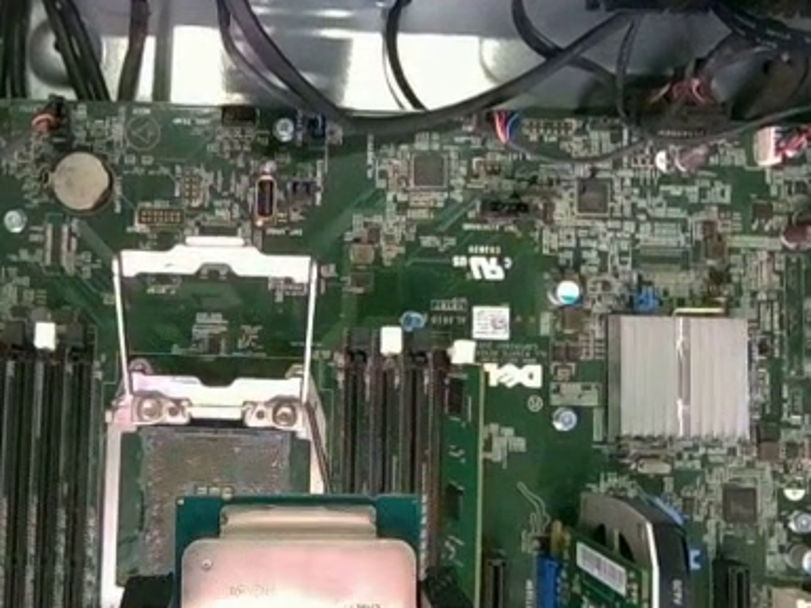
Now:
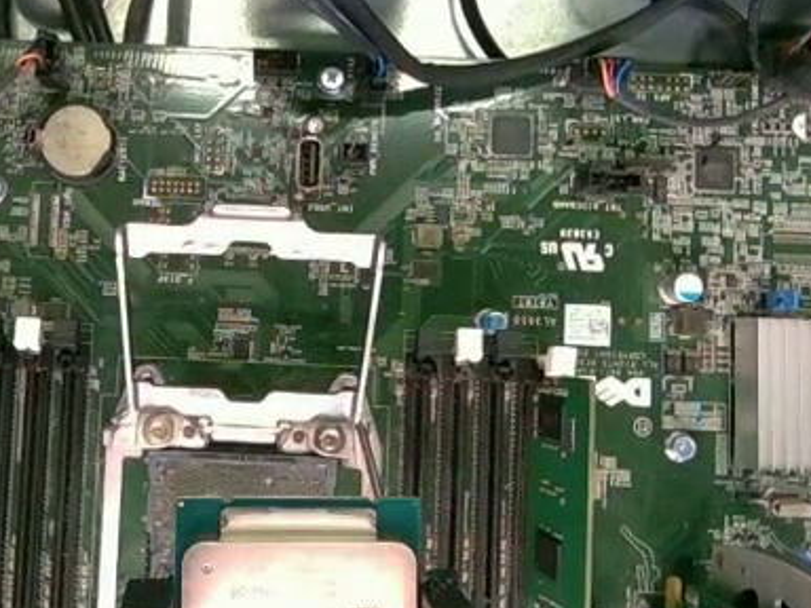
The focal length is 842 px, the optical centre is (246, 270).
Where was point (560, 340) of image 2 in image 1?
[468, 335]
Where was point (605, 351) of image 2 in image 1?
[504, 343]
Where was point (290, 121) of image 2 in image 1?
[251, 162]
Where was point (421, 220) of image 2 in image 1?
[357, 241]
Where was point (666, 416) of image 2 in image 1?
[553, 395]
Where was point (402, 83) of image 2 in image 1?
[340, 131]
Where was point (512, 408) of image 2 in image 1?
[429, 390]
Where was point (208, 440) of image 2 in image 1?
[188, 417]
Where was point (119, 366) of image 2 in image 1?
[117, 360]
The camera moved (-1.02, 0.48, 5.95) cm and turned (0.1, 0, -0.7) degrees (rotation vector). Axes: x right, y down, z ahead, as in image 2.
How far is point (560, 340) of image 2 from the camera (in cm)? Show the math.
In image 1: (468, 335)
Lens distortion: small
Without the rotation = (468, 335) rotated by (-0.1, 0, 0.7) degrees = (467, 339)
Disparity in x = 467 − 560 = -93 px
Pixels from centre = 467 − 246 = 221 px
Depth = (focal length × move right − pixels from centre × move ahead) / disparity = (842 × (-1.02) − 221 × 5.95) / (-93) = (-858.84 − 1314.95) / (-93) = -2173.79 / (-93) = 23.4 cm
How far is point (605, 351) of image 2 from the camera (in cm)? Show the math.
In image 1: (504, 343)
Lens distortion: small
Without the rotation = (504, 343) rotated by (-0.1, 0, 0.7) degrees = (503, 348)
Disparity in x = 503 − 605 = -102 px
Pixels from centre = 503 − 246 = 257 px
Depth = (focal length × move right − pixels from centre × move ahead) / disparity = (842 × (-1.02) − 257 × 5.95) / (-102) = (-858.84 − 1529.15) / (-102) = -2387.99 / (-102) = 23.4 cm
